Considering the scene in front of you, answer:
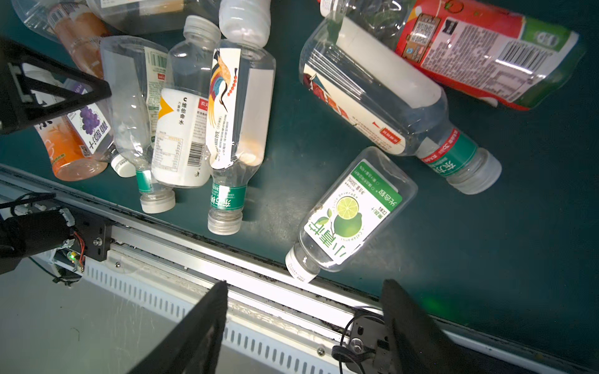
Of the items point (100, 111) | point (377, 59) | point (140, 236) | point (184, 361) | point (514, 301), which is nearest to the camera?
point (184, 361)

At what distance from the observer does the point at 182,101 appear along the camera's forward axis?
0.233m

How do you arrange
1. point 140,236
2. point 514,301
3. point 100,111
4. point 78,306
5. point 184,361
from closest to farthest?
point 184,361, point 514,301, point 100,111, point 140,236, point 78,306

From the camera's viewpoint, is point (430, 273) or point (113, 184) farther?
point (113, 184)

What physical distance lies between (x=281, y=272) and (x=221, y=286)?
0.207 meters

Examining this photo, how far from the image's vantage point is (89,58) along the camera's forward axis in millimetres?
280

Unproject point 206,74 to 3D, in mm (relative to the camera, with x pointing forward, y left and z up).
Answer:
(238, 107, 105)

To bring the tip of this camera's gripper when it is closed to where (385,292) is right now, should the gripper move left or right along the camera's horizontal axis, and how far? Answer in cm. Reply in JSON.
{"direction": "right", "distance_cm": 3.8}

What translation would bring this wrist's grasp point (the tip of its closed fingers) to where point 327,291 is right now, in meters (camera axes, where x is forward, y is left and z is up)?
(0.174, -0.035, -0.091)

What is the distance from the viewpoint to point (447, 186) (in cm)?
22.8

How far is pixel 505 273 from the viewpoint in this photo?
21.9 centimetres

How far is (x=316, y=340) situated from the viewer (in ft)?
0.895

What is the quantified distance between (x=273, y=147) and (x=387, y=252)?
18.6cm

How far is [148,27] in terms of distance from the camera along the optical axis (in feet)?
0.964

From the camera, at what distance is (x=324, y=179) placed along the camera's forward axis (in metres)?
0.262

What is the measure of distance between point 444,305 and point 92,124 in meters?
0.510

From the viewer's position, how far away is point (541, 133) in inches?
8.06

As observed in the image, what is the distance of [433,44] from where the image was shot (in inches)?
6.92

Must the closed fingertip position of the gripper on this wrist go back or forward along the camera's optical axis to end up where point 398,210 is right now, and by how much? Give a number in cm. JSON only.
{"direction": "forward", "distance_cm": 11.1}

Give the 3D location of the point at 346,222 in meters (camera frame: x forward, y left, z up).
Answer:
(0.218, -0.048, -0.047)

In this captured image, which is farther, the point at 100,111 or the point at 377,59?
the point at 100,111

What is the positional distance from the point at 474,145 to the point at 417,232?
103mm

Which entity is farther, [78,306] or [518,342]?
[78,306]

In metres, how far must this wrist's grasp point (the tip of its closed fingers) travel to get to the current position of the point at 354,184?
0.137

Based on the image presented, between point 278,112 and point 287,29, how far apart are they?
9.6cm

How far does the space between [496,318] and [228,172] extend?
321 mm

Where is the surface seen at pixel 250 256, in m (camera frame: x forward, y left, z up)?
(0.296, 0.070, -0.110)
